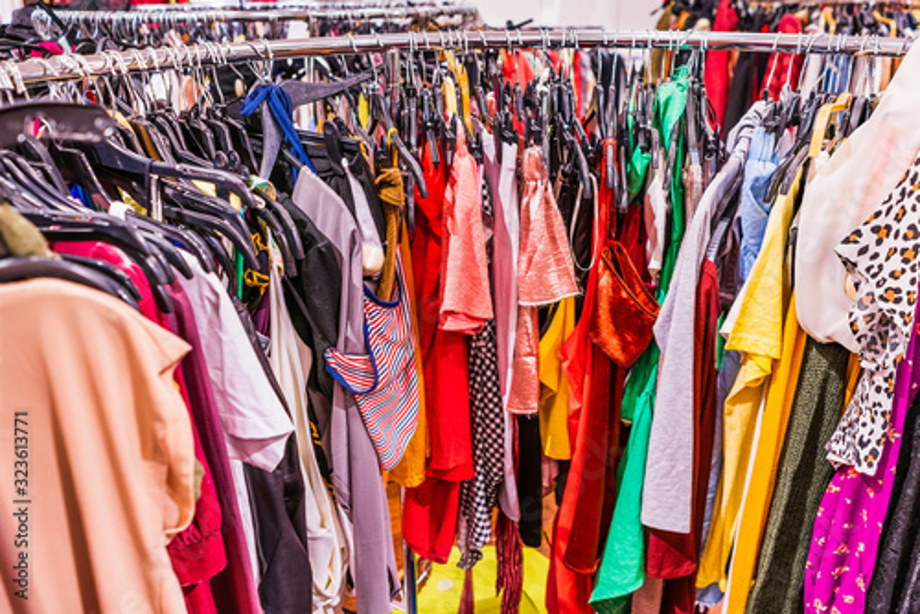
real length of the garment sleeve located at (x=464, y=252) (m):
0.30
